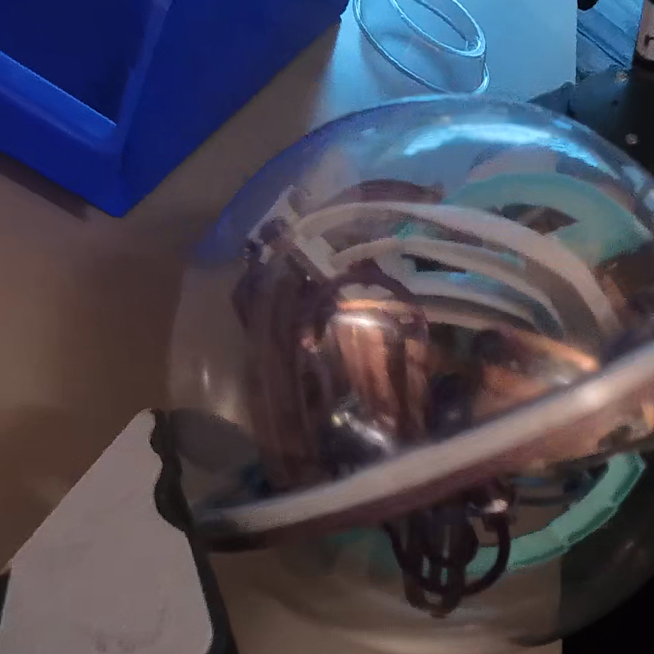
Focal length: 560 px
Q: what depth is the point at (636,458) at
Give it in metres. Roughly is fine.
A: 0.10 m.
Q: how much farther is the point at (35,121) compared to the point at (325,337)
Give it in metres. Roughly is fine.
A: 0.12 m.
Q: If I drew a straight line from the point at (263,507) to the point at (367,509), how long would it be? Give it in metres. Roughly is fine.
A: 0.02 m.
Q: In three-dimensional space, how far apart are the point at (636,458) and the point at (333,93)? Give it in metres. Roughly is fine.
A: 0.34 m.
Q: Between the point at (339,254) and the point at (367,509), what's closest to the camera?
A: The point at (367,509).
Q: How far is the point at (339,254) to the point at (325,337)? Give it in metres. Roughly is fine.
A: 0.02 m.
